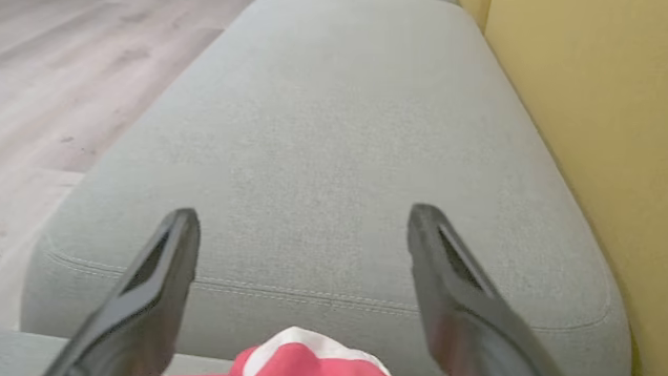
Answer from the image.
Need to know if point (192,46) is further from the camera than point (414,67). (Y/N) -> Y
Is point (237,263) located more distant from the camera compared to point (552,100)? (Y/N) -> N
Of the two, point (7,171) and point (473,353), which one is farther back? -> point (7,171)
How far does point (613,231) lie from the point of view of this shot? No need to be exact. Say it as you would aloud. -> fifty-four centimetres
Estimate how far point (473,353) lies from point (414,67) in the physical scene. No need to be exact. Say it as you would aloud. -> seventy-seven centimetres
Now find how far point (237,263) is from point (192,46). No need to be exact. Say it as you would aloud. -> one hundred sixty-nine centimetres
